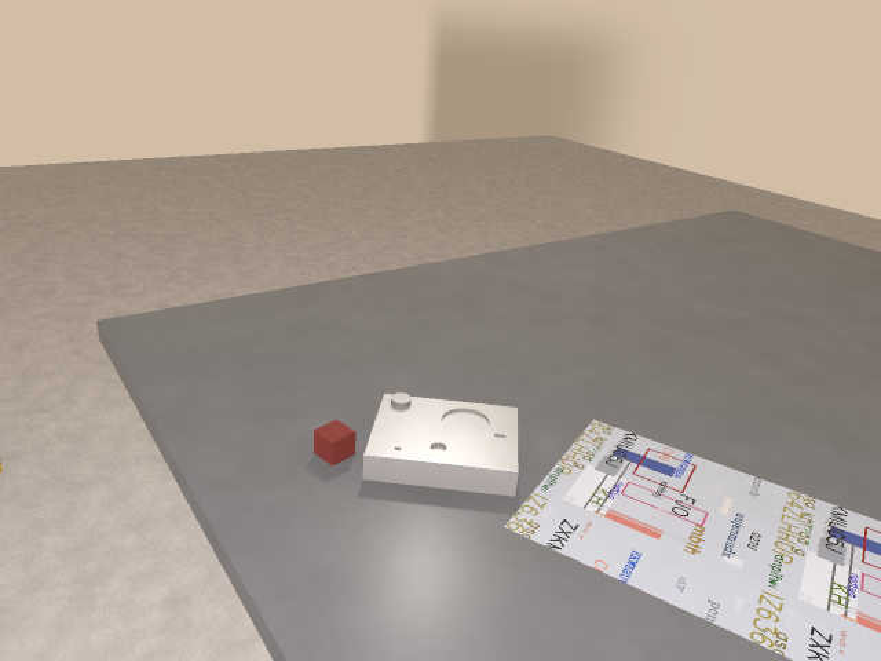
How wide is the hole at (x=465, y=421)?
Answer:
5 centimetres
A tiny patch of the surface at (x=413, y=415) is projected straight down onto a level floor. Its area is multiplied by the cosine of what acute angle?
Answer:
0 degrees
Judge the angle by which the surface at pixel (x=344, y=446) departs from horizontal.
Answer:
90 degrees
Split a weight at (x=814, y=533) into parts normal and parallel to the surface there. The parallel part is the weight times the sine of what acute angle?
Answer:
0 degrees
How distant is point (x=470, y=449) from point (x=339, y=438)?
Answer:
12 centimetres
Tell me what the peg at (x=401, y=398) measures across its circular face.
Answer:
2 centimetres
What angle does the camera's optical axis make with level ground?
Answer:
25 degrees
